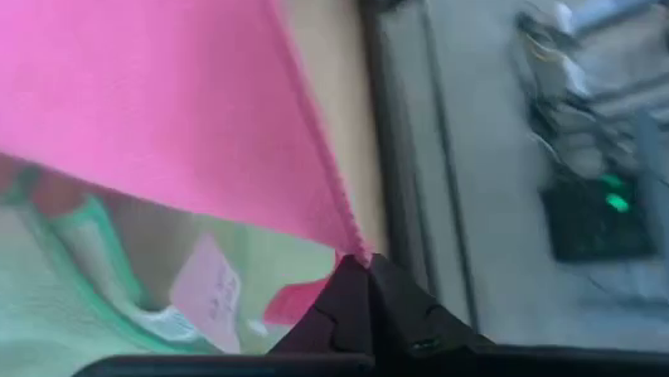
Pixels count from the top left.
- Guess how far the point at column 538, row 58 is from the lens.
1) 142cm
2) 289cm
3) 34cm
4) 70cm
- 2
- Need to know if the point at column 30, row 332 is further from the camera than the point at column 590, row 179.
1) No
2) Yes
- 1
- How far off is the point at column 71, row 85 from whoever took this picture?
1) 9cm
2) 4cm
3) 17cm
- 3
